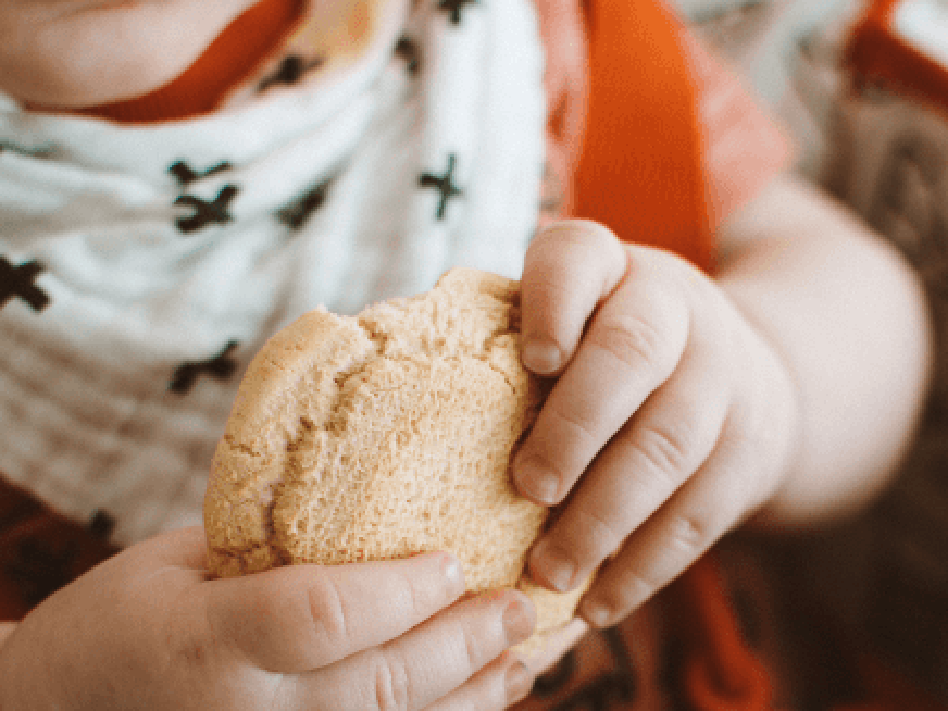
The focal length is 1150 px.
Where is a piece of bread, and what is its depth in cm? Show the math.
Pixel: (388, 444)
Edges: (209, 479), (531, 418)
Apparent size = √((531 − 209)² + (479 − 418)²) = 328 px
Real size ≈ 5.6 cm
Depth = focal length × real size / apparent size = 1150 × 5.6 / 328 = 19.6 cm
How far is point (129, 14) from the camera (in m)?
0.239
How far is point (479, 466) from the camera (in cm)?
21.2
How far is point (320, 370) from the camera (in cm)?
19.1
